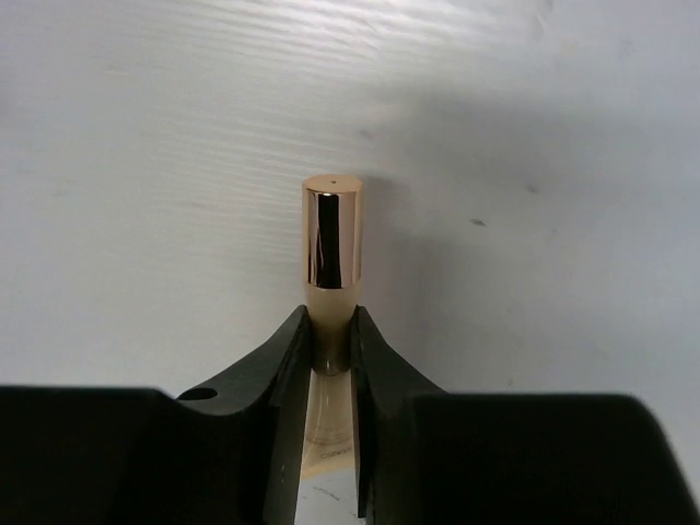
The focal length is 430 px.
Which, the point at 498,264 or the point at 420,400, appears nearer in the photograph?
the point at 420,400

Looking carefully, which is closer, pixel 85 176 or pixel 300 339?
pixel 300 339

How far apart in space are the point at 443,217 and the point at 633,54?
0.076 meters

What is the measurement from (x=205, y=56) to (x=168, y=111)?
24 millimetres

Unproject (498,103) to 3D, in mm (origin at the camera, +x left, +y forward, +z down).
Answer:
(-48, 139, -54)

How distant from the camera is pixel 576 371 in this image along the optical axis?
177mm

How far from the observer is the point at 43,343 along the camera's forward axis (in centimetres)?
20.4

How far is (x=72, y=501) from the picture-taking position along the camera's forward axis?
1.14 inches

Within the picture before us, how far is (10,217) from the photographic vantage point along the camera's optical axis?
0.177 meters

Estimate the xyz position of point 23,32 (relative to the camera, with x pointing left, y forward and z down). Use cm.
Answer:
(11.3, 14.7, -8.2)

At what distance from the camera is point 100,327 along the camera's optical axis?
19.6cm

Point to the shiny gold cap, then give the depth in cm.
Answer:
[330, 236], 12.1 cm

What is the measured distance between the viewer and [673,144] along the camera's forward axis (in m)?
0.138

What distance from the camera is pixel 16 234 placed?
0.180 m

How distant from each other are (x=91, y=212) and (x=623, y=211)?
202 millimetres

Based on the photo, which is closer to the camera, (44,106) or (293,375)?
(293,375)

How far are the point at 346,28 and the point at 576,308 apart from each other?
132mm

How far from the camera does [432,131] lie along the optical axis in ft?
0.476
